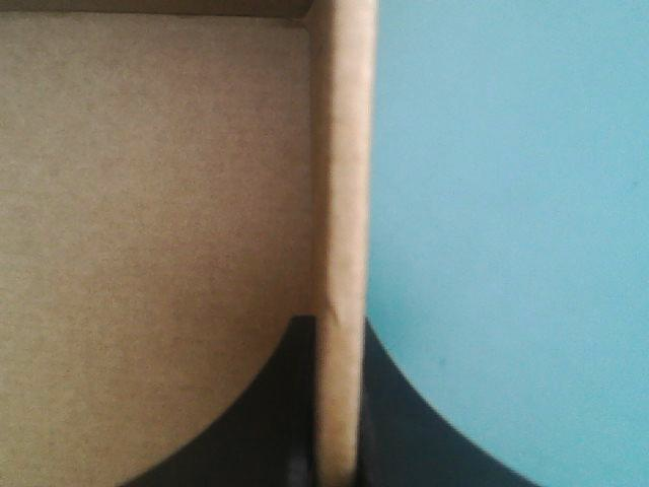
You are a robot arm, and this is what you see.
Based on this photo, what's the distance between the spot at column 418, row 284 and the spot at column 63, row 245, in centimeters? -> About 13.7 cm.
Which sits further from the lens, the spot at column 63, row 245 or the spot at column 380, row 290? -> The spot at column 380, row 290.
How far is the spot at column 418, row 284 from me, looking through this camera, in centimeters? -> About 21.3 cm.
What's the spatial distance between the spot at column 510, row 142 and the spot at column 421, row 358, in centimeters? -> About 9.9 cm.
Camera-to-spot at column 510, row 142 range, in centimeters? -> About 21.3 cm.
